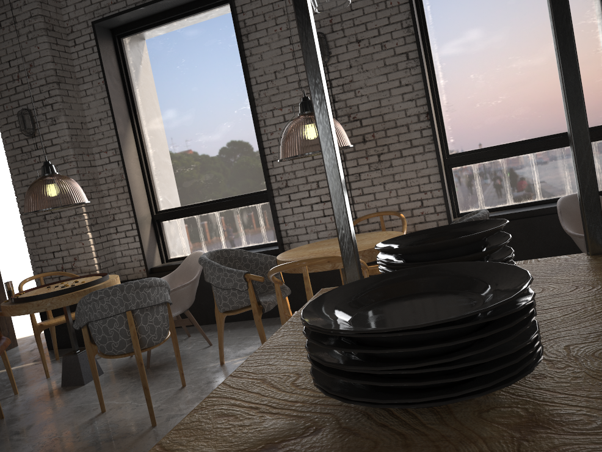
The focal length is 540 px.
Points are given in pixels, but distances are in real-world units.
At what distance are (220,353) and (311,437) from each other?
3.81 metres

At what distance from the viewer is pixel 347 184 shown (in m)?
5.09

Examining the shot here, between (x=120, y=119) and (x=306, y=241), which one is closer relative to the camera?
(x=306, y=241)

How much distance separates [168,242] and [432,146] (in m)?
3.12

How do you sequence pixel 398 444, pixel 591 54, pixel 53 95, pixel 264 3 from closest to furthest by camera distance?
pixel 398 444 < pixel 591 54 < pixel 264 3 < pixel 53 95

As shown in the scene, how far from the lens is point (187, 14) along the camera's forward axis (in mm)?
5609

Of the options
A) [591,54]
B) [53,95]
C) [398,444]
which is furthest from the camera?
[53,95]

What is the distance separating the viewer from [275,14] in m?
5.06

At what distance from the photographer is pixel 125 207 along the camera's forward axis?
19.3ft

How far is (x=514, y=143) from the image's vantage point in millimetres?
4819

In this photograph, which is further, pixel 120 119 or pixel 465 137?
pixel 120 119

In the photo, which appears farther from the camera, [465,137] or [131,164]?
[131,164]

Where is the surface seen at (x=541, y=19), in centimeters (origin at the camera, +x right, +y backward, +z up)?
(207, -465, 178)

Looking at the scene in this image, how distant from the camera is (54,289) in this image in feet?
14.5

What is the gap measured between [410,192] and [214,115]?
2254 mm

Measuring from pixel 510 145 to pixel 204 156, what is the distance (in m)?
3.09

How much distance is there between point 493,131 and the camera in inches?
193

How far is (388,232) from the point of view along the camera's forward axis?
4.10m

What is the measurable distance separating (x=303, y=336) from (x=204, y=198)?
16.4ft

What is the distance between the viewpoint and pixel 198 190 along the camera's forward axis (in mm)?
5920

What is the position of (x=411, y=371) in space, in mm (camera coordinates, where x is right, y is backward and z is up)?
(121, -594, -159)

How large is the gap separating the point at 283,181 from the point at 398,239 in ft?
13.7

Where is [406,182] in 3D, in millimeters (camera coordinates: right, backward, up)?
(958, -4919, 392)
